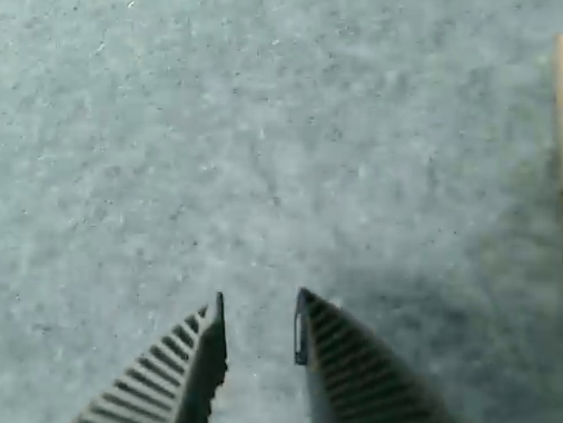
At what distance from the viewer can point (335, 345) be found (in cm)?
10.2

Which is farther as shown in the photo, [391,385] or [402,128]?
[402,128]

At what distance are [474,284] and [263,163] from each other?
0.289 ft

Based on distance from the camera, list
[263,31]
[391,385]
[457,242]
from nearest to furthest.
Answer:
[391,385], [457,242], [263,31]

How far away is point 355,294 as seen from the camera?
16.6 cm

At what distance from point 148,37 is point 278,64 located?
7.1 centimetres

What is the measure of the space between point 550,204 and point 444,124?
44 mm

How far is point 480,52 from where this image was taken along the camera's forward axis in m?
0.193

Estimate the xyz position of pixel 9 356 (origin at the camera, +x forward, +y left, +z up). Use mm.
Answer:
(193, 107, -57)

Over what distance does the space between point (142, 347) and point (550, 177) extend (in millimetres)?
151

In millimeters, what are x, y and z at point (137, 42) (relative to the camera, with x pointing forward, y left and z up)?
(243, 69, 80)

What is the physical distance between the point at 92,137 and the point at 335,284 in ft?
0.431

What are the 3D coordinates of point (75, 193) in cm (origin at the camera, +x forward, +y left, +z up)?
(21.6, 8.9, 0.8)

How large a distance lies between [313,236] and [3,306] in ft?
0.430

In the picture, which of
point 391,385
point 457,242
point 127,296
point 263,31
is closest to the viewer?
point 391,385

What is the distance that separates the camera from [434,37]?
0.660ft

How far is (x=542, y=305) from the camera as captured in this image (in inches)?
5.96

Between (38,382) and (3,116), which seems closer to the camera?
(38,382)

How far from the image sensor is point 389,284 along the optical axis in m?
0.165

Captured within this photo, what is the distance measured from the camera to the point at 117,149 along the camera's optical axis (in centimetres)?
21.9

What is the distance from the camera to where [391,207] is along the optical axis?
0.576 feet

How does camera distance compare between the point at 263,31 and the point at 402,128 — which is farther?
the point at 263,31

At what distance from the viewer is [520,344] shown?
5.85 inches
